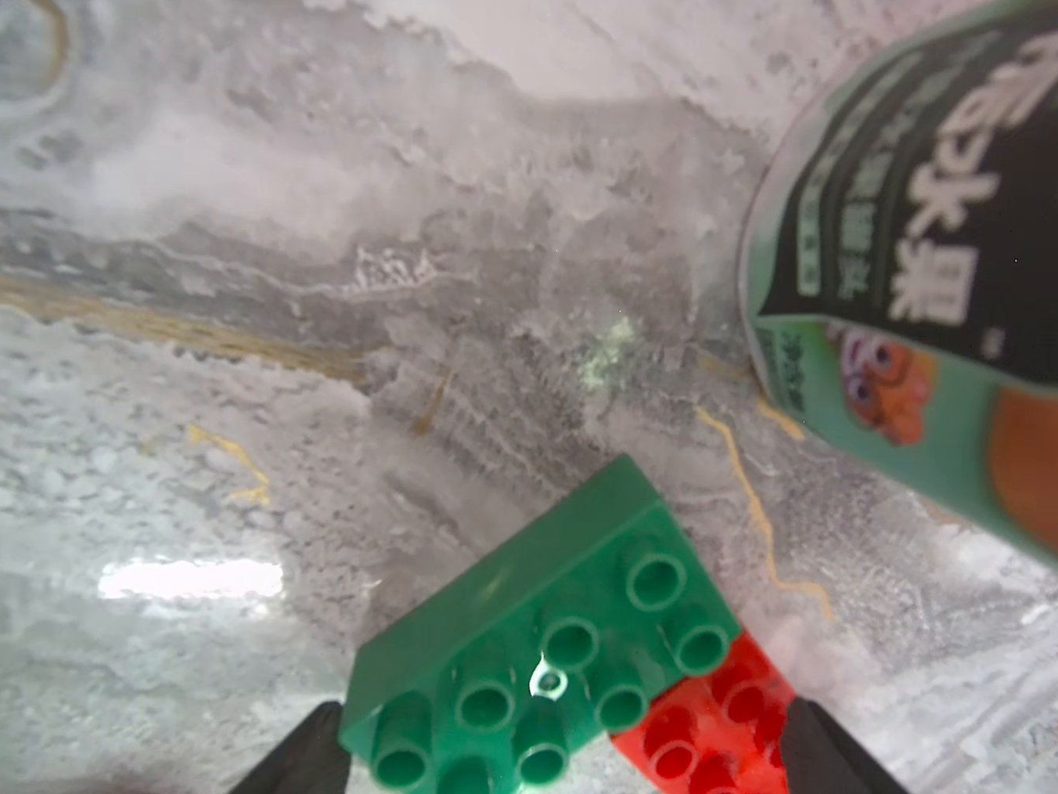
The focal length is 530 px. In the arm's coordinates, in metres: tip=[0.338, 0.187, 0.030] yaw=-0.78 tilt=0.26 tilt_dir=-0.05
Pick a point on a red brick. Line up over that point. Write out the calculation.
Red brick: at (712, 754)
Where the gripper would land: (564, 733)
Gap right in the picture ≈ 0.034 m
Gap up in the picture ≈ -0.019 m
Picture right, in the arm's axes = (cos(yaw), sin(yaw)) = (cos(-0.78), sin(-0.78)) = (0.711, -0.703)
Picture up, in the arm's axes = (-sin(yaw), cos(yaw)) = (0.703, 0.711)
Move = gap right × picture right + gap up × picture up = 0.034 × (0.711, -0.703) + (-0.019) × (0.703, 0.711) = (0.011, -0.037) m
New position = tip + move = (0.338, 0.187) + (0.011, -0.037) = (0.349, 0.150) m
Length of the move = √(0.011² + (-0.037)²) = 0.039 m
Lined up before the move (within 0.02 m)? 0.039 ≥ 0.02, so no
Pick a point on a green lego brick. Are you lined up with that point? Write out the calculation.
Green lego brick: at (541, 662)
Where the gripper would land: (564, 733)
Gap right in the picture ≈ -0.005 m
Gap up in the picture ≈ 0.016 m
Picture right, in the arm's axes = (cos(yaw), sin(yaw)) = (cos(-0.78), sin(-0.78)) = (0.711, -0.703)
Picture up, in the arm's axes = (-sin(yaw), cos(yaw)) = (0.703, 0.711)
Move = gap right × picture right + gap up × picture up = -0.005 × (0.711, -0.703) + 0.016 × (0.703, 0.711) = (0.008, 0.015) m
New position = tip + move = (0.338, 0.187) + (0.008, 0.015) = (0.346, 0.202) m
Length of the move = √(0.008² + 0.015²) = 0.017 m
Lined up (within 0.02 m)? 0.017 < 0.02, so yes
